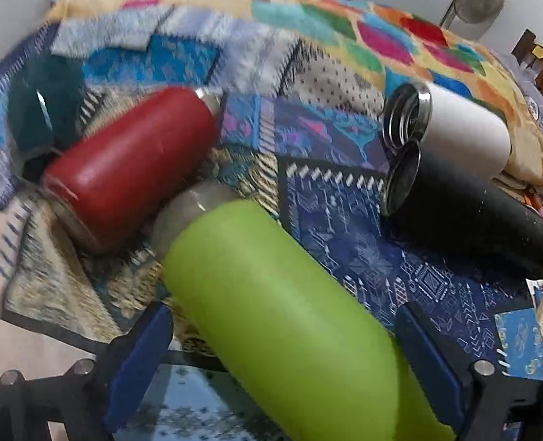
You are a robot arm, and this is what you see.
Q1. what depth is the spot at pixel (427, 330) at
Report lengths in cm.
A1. 8.4 centimetres

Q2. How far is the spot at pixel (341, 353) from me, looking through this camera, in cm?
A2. 9.2 centimetres

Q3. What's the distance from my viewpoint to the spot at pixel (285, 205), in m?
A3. 0.210 metres

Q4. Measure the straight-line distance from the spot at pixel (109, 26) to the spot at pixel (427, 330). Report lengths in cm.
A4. 59.5 centimetres

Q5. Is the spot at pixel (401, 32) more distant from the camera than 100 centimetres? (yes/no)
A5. no

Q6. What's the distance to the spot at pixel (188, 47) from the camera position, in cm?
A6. 39.4 centimetres

